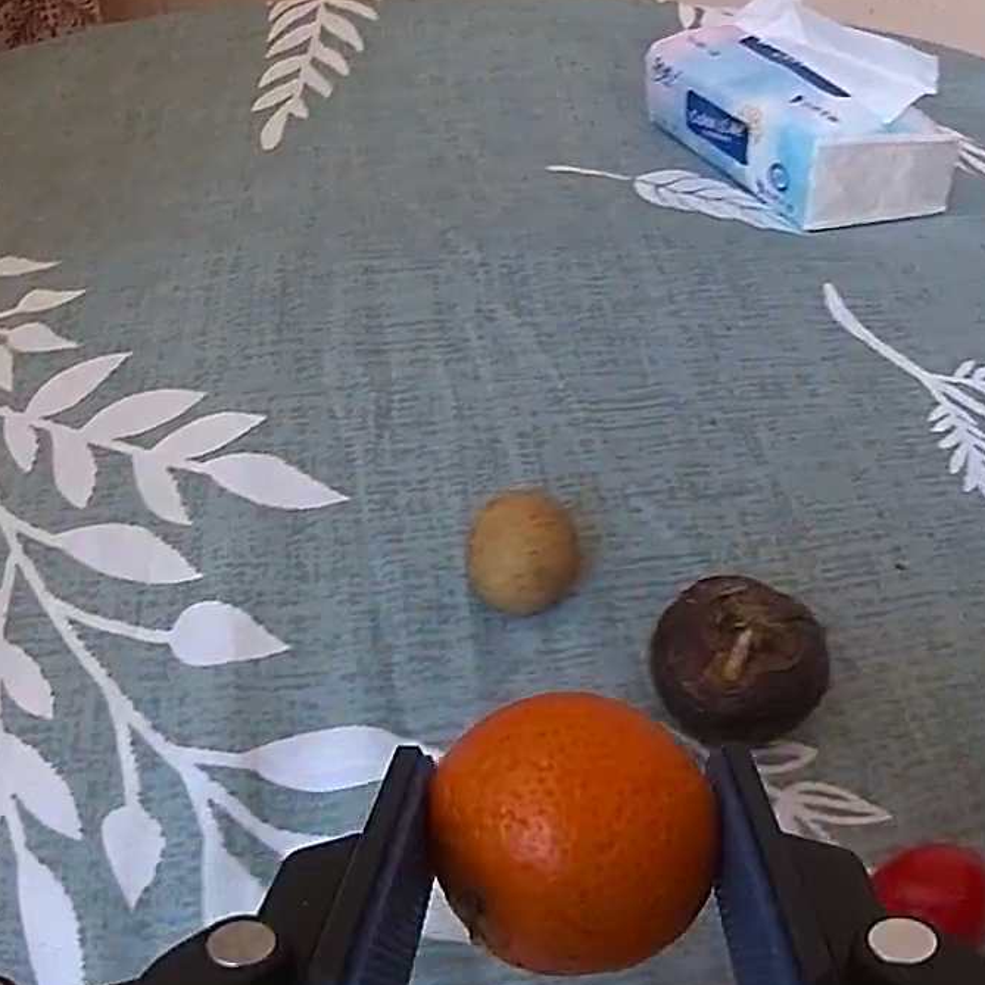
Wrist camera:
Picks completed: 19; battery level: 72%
Operator: Tell me how far it is between the tissue box at (795,136) and the dark brown fruit at (739,658).
Robot: ~237 millimeters
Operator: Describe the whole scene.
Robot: A gripper holds an orange fruit above a surface covered with a grey-green cloth patterned with white leaves. A small round tan item, a dark brown roundish item and a partly visible red object lie nearby. A pack of tissues sits toward the back right.
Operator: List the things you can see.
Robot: I can see an orange fruit, a round tan item, a dark brown roundish item, a red object, a tissue pack, a leaf-patterned cloth and a gripper.
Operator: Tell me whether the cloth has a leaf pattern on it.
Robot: Yes, the cloth has white leaves on it.
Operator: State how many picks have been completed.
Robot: 19 picks
